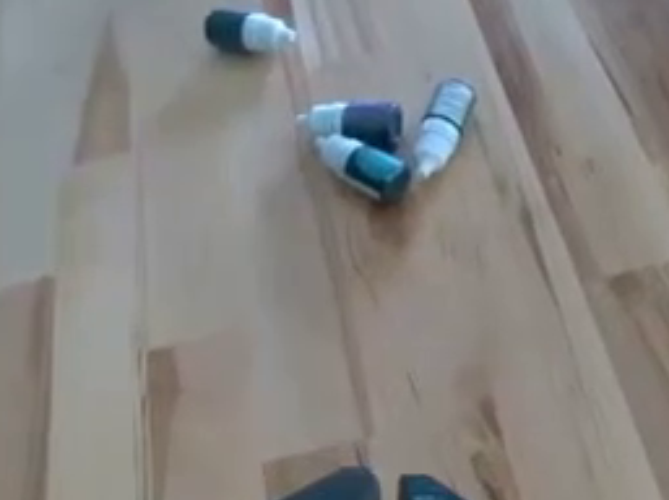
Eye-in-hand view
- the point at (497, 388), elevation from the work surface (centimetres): 0.0
